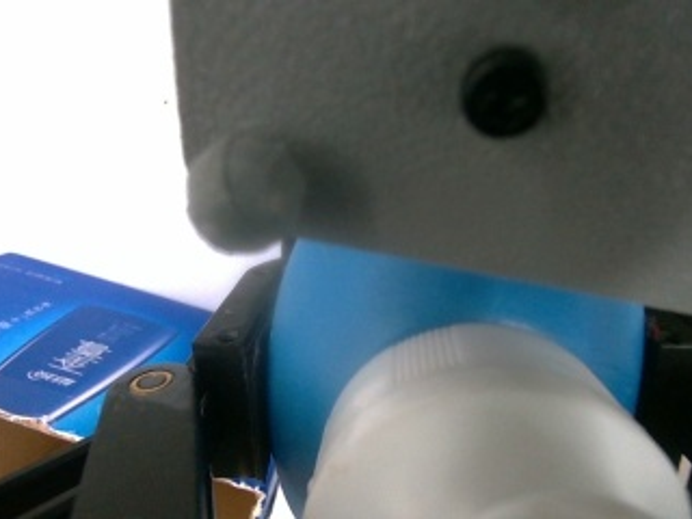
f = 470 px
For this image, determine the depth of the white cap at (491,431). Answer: The z-distance from the camera to the white cap at (491,431) is 4.5 centimeters.
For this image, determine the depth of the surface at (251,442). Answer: The z-distance from the camera to the surface at (251,442) is 7.7 centimeters.
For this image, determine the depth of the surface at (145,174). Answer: The z-distance from the camera to the surface at (145,174) is 35.4 centimeters.
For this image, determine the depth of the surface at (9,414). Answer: The z-distance from the camera to the surface at (9,414) is 22.3 centimeters.
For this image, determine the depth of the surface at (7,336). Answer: The z-distance from the camera to the surface at (7,336) is 27.6 centimeters.
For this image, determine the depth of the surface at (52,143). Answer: The z-distance from the camera to the surface at (52,143) is 35.3 centimeters.
